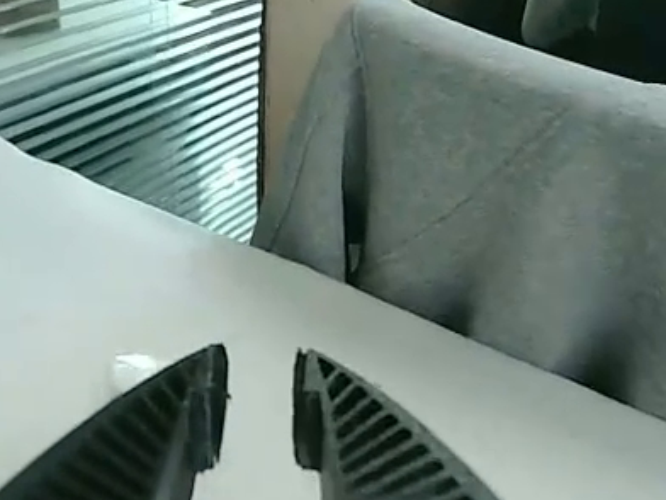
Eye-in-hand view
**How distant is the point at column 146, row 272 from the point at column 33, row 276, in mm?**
82

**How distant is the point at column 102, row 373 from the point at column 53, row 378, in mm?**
30

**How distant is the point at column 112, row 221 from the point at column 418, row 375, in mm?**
287

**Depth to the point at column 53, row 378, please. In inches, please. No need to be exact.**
18

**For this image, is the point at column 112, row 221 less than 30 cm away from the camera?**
no

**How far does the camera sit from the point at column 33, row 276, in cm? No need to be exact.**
55

